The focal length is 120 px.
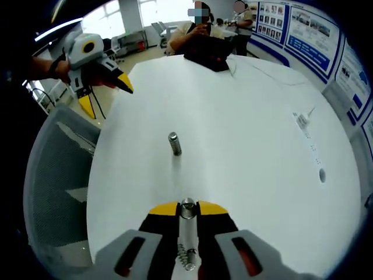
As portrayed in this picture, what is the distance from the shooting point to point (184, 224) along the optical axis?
0.548 feet

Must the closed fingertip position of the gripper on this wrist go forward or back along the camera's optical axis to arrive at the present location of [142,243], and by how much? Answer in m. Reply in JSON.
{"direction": "back", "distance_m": 0.080}

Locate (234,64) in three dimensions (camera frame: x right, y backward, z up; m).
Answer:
(0.204, -0.436, 0.354)

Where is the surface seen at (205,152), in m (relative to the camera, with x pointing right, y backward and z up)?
(0.033, -0.231, -0.016)

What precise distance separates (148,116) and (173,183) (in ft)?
0.578

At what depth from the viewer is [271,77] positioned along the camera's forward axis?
396 mm

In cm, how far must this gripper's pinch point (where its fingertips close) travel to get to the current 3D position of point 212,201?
7.7

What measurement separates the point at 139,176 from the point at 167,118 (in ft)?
0.476

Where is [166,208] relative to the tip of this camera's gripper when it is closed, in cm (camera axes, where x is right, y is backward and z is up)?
(-2.2, 3.9, 1.1)

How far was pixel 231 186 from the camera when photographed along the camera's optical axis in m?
0.196

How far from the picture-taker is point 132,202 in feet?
0.612

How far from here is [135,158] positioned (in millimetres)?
233

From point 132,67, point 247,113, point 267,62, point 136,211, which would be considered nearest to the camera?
point 136,211

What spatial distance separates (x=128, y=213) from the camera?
0.176 meters

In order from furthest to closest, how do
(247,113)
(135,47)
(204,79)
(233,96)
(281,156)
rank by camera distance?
(135,47), (204,79), (233,96), (247,113), (281,156)

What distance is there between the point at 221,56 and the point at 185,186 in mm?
448

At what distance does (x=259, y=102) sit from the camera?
0.992ft

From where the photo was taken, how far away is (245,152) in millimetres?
226

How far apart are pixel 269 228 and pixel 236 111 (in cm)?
27.5

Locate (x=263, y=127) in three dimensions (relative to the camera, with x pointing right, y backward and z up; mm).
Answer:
(180, -255, 41)

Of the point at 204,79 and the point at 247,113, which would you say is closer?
the point at 247,113

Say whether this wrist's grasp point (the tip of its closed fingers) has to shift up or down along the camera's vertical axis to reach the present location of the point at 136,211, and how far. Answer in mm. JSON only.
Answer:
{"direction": "down", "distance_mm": 56}

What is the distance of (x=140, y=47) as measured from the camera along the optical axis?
2.852 metres

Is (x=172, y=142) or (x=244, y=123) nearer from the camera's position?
(x=172, y=142)

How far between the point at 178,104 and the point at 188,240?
0.981ft

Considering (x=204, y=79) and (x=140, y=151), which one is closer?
(x=140, y=151)

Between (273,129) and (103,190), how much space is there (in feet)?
1.361
